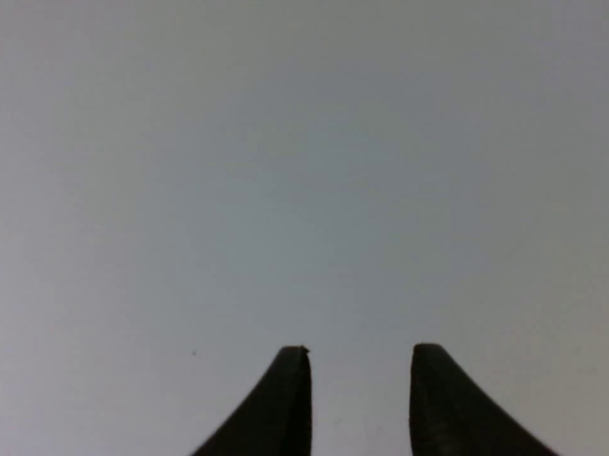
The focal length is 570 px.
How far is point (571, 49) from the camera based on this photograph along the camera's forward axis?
522 millimetres

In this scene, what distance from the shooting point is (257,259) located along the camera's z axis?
0.59m

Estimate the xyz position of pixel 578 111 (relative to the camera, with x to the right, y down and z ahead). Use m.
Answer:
(0.256, -0.110, 0.528)

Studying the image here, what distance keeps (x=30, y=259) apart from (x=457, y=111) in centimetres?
46.1

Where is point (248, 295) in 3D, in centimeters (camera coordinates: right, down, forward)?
(-5.7, 7.0, 59.4)

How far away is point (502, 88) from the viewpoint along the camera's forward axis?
535 millimetres

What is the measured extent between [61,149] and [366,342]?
36.4cm

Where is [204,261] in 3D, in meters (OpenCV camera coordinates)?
(-0.102, 0.035, 0.595)

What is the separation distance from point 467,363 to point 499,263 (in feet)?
0.35

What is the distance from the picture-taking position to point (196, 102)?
0.57 metres

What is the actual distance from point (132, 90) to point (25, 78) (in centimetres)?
10.8

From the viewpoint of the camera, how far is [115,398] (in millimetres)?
627

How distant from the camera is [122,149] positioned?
591 mm

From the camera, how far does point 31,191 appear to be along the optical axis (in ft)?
2.00

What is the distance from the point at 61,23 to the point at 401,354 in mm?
467

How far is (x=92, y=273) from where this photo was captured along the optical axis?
2.010 feet

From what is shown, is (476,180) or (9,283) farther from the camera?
(9,283)

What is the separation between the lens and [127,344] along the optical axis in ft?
2.03

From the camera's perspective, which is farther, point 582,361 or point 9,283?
point 9,283

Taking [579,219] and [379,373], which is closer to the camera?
[579,219]

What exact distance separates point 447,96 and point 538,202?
0.14m
